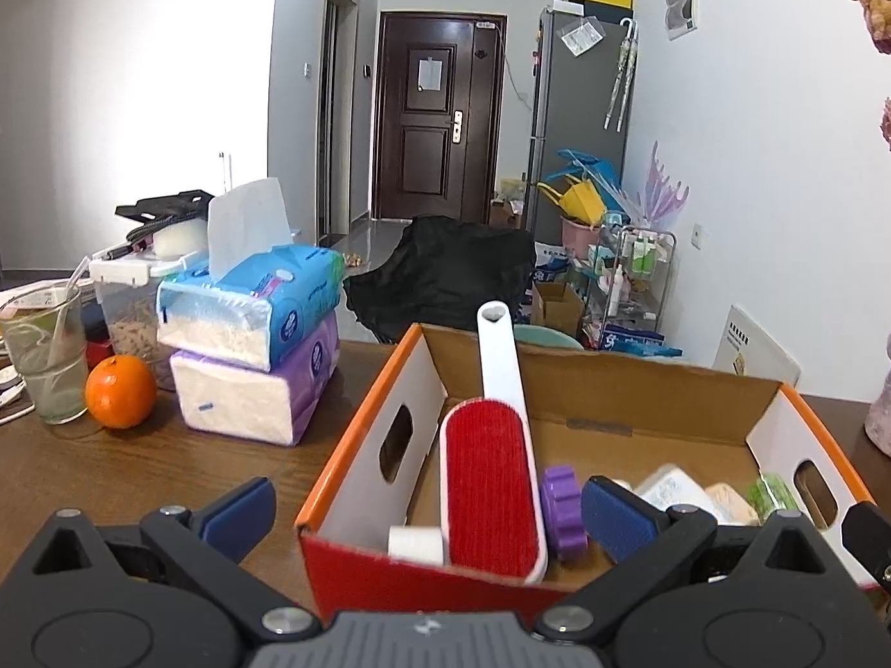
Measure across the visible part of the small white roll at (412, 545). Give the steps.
Actual span ~ 2.6 cm
Edges: (387, 545), (443, 547)
Span in the image = sqrt((443 - 387)**2 + (547 - 545)**2) = 56 px
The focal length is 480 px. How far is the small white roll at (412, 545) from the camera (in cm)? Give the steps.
Distance from the camera = focal length * actual span / span in the image = 480 * 2.6 / 56 = 22.3 cm
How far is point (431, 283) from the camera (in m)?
1.638
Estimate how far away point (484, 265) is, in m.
1.570
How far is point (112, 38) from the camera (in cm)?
197.2
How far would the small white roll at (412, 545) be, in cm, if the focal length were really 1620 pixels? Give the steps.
Distance from the camera = focal length * actual span / span in the image = 1620 * 2.6 / 56 = 75.2 cm
